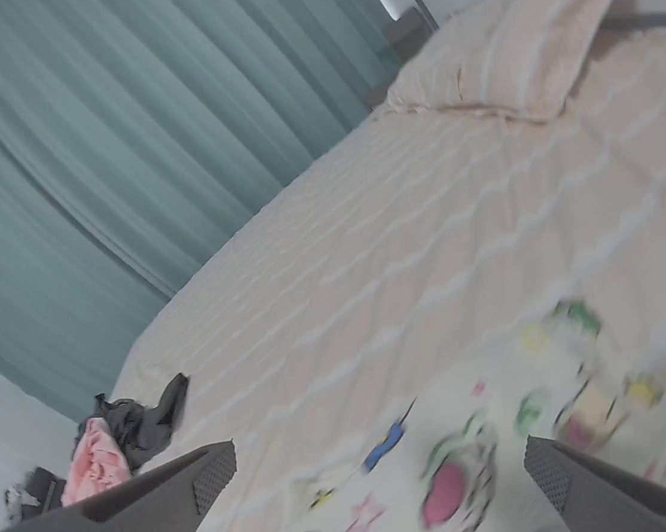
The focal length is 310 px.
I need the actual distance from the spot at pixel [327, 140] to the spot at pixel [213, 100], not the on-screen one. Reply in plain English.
About 22.0 in.
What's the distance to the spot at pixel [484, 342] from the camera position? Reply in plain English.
Its depth is about 7.7 in.
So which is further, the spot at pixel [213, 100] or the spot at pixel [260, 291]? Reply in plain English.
Farther: the spot at pixel [213, 100]
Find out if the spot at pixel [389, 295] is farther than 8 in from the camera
Yes.
